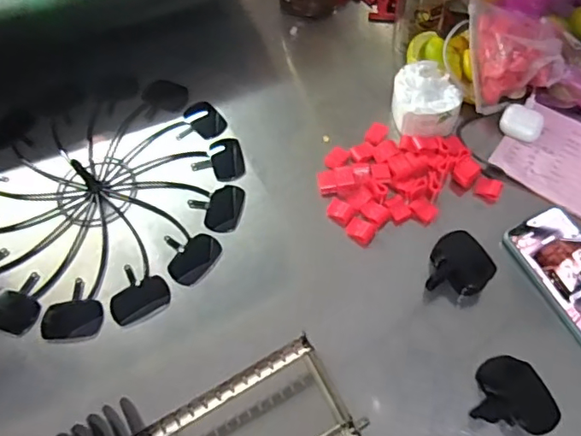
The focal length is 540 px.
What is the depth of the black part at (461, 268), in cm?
55.4
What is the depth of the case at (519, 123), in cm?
66.0
